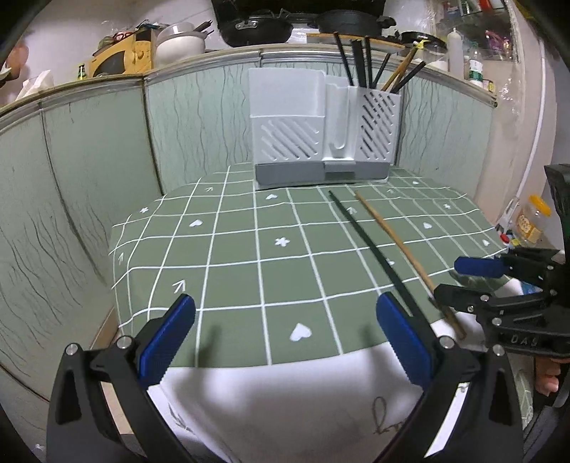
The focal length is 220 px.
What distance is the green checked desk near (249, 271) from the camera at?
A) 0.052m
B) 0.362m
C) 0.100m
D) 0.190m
D) 0.190m
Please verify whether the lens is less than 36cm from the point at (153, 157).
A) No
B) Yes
A) No
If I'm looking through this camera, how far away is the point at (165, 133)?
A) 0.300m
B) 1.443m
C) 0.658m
C) 0.658m
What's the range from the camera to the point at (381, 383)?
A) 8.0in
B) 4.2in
B) 4.2in
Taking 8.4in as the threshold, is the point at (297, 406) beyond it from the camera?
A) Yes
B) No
B) No
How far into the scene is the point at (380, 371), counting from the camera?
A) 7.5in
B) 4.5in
B) 4.5in
